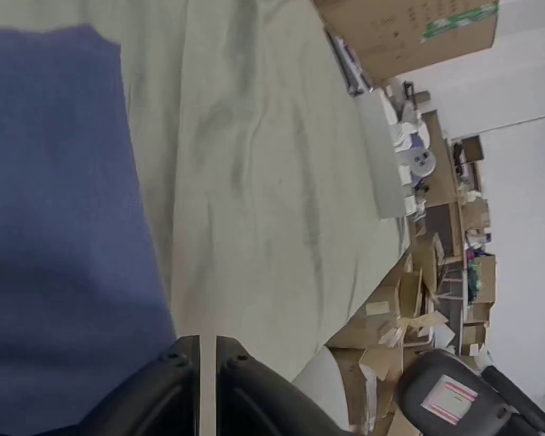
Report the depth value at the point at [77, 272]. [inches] Close to 4.4 in.
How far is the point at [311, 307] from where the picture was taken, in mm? The camera is 306 mm from the point at [311, 307].
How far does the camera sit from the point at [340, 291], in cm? 37.9 cm.
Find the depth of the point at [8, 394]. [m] I'd estimate 0.073 m.
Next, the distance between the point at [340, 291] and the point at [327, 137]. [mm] Just about 211 mm.
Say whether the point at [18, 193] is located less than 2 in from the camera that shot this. No.
